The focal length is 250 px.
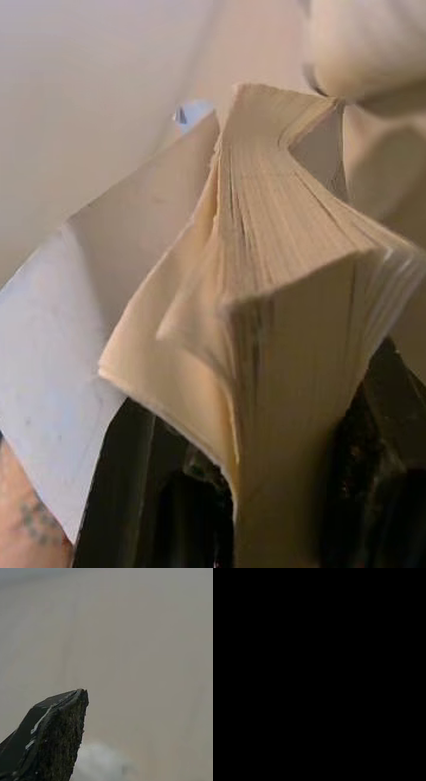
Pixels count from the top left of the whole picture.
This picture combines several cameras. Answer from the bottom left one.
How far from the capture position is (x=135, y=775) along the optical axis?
0.724 ft

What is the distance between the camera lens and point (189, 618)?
1.314ft

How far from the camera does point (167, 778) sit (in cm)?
21.2

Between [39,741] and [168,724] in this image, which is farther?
[168,724]

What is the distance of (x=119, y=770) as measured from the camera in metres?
0.23

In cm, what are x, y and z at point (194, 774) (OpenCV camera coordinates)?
(7.4, 8.6, 20.8)

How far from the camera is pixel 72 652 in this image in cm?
41.6

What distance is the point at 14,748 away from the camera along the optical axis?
6.6cm

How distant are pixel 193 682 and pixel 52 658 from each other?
230mm

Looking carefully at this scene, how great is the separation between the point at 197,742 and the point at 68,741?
17.5 cm

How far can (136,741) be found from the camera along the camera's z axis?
0.808 feet

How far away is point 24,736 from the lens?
0.227 ft

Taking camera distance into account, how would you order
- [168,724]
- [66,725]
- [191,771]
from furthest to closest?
[168,724]
[191,771]
[66,725]

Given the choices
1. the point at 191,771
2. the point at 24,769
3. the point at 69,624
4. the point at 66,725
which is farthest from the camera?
the point at 69,624

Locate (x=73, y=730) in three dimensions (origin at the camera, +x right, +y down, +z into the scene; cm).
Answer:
(-1.2, 2.0, 9.4)

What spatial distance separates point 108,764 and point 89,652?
8.24 inches

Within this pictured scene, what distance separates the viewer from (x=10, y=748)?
2.62 inches

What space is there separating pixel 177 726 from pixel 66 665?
0.671 feet

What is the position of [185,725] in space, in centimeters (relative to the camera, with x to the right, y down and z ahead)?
(7.9, 5.1, 24.6)

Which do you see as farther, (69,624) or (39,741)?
(69,624)

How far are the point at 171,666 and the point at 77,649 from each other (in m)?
0.17

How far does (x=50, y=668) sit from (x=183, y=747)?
23.9cm

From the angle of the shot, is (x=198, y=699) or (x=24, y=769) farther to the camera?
(x=198, y=699)
